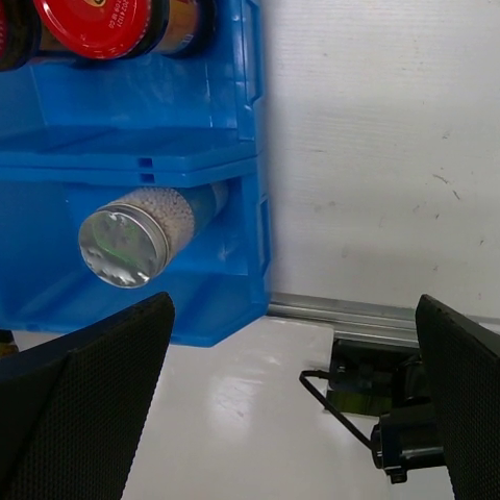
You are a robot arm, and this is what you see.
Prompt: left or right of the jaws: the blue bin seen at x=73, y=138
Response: left

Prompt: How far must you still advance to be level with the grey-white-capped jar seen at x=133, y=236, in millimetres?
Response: 93

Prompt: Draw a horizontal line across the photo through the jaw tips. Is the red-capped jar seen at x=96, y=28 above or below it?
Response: above

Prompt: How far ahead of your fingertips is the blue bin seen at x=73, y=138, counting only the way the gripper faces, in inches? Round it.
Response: 8

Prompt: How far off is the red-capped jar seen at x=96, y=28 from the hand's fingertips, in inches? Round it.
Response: 8

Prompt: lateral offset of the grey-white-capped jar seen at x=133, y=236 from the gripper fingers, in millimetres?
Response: 109 to the left

